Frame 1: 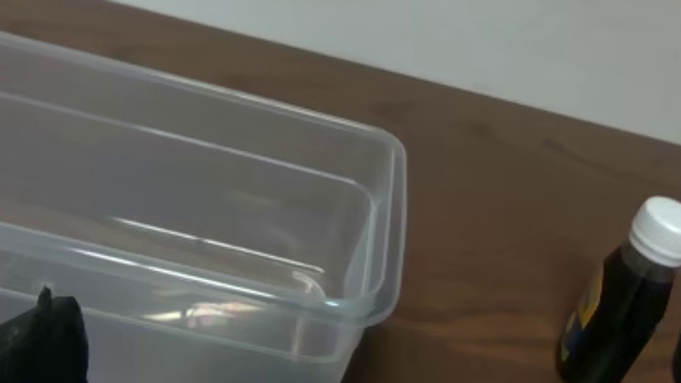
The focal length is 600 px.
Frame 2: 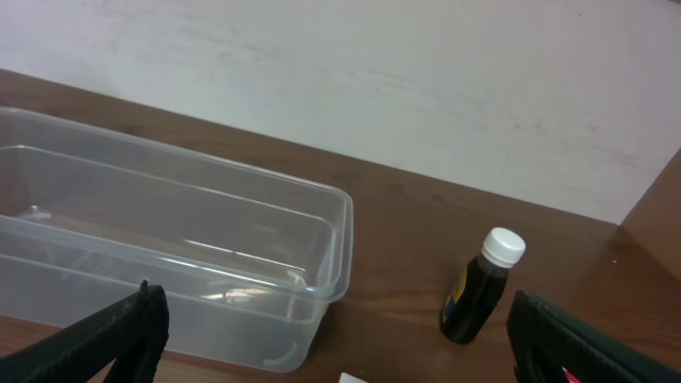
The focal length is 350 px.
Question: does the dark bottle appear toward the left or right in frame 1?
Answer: Right

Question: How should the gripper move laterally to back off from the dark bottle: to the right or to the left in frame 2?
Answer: Left

